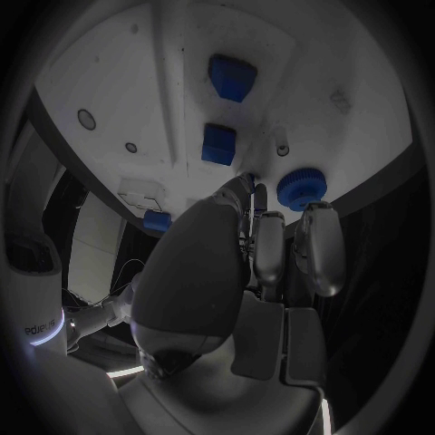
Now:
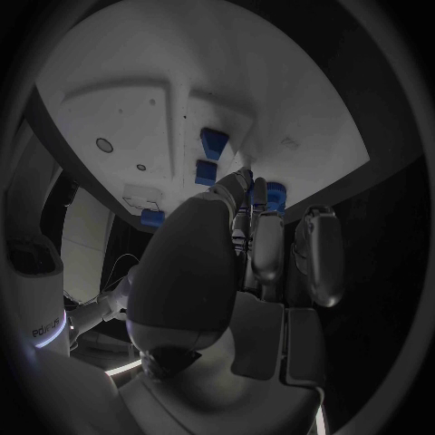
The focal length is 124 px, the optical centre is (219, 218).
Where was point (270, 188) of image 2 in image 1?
[306, 177]
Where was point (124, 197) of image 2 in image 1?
[119, 192]
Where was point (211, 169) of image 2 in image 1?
[227, 137]
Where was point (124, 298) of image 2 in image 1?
[127, 306]
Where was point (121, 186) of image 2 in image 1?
[118, 180]
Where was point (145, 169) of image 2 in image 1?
[136, 149]
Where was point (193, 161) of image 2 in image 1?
[199, 128]
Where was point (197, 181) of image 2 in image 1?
[204, 156]
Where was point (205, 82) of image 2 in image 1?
out of view
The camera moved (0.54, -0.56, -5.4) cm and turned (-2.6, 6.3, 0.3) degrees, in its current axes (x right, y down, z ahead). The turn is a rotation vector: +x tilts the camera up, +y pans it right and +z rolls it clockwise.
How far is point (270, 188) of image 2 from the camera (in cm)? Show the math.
Same point in image 1: (306, 177)
Lens distortion: too large to triangulate
Depth by eye ≈ 16.3 cm
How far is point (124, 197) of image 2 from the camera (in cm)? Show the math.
Same point in image 1: (119, 192)
Lens distortion: too large to triangulate
Depth by eye ≈ 18.5 cm
